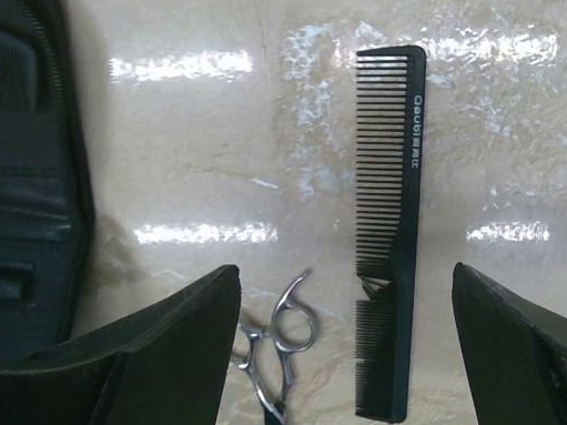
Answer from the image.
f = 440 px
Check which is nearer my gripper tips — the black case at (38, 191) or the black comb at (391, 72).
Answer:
The black comb
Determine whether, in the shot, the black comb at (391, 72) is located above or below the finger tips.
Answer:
Above
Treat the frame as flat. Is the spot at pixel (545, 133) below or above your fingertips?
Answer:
Above
